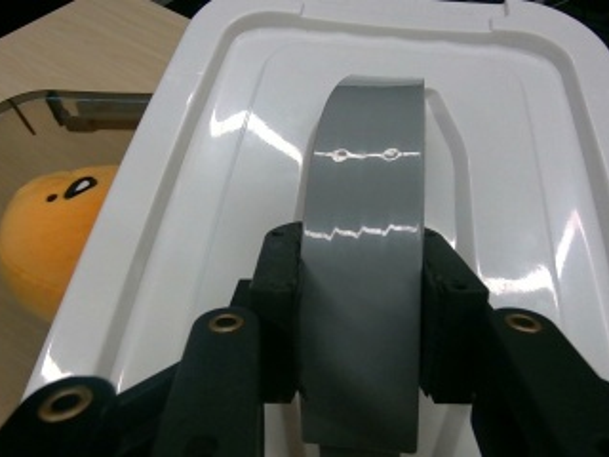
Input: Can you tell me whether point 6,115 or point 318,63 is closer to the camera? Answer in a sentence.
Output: That would be point 318,63.
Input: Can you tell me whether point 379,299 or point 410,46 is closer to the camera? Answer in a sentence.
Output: That would be point 379,299.
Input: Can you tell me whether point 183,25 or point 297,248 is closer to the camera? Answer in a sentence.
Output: That would be point 297,248.
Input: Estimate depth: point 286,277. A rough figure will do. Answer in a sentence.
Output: That's 7 centimetres.
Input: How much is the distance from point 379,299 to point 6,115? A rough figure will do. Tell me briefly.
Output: Looks like 31 centimetres.
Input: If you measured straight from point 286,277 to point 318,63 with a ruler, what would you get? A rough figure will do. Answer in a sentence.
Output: They're about 13 centimetres apart.
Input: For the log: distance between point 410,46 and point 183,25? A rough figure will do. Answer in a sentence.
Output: I get 45 centimetres.
